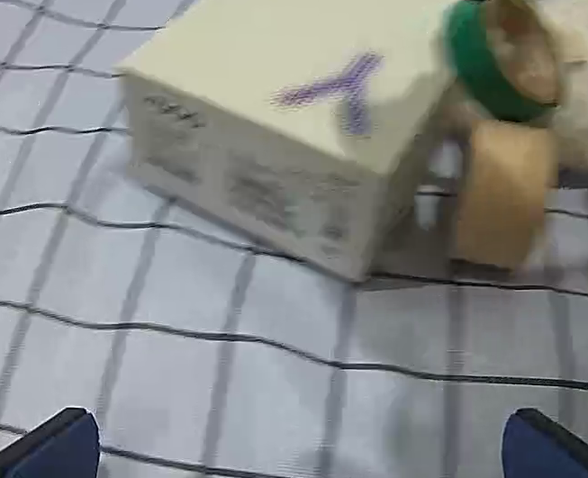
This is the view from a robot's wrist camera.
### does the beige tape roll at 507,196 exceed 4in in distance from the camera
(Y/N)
Y.

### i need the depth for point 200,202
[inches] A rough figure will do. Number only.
9

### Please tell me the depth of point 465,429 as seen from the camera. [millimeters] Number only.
183

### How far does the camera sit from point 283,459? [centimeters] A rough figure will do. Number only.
18

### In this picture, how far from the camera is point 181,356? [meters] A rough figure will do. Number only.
0.20

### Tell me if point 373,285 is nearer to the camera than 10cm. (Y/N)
N.

